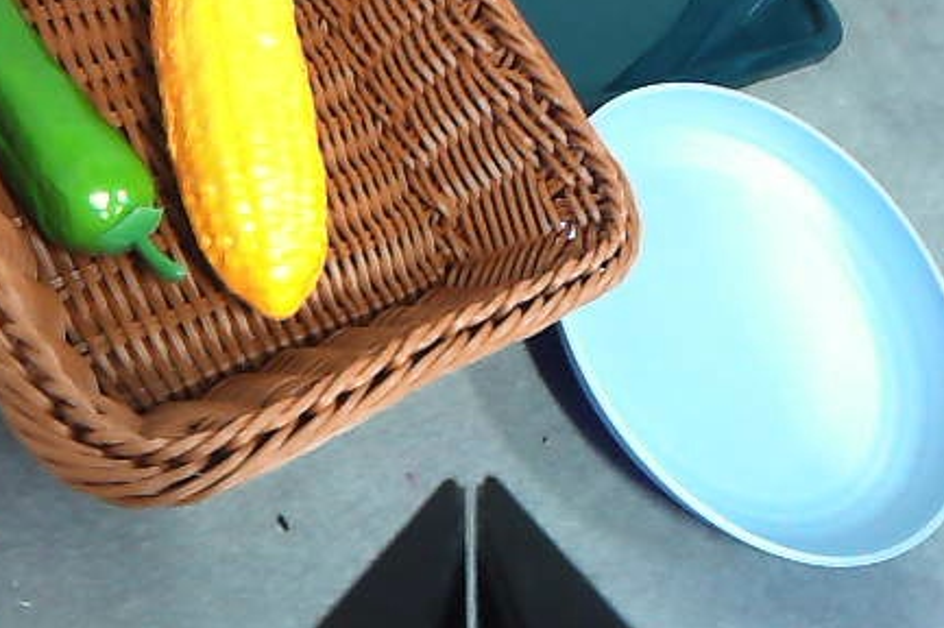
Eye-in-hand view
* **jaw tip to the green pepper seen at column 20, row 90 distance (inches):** 8.2
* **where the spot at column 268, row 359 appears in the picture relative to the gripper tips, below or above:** above
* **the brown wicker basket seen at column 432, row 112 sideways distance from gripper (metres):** 0.015 to the left
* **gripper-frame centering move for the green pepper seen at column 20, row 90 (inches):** 4.9 to the left, then 0.8 up
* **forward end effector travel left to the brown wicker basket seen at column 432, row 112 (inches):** 9.4
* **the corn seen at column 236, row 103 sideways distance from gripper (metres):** 0.069 to the left
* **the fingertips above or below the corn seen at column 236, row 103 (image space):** below
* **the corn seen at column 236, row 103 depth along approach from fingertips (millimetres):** 180
